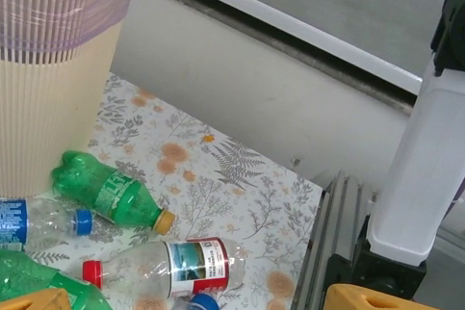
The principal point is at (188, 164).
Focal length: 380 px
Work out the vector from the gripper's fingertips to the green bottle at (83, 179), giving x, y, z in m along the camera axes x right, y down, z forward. [-0.132, -0.017, 0.372]
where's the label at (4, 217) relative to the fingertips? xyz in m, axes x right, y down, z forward [-0.189, 0.018, 0.289]
